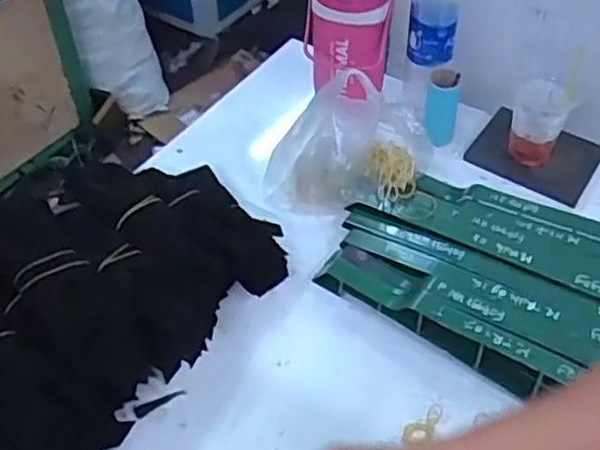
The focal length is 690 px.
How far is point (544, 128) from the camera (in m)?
1.123
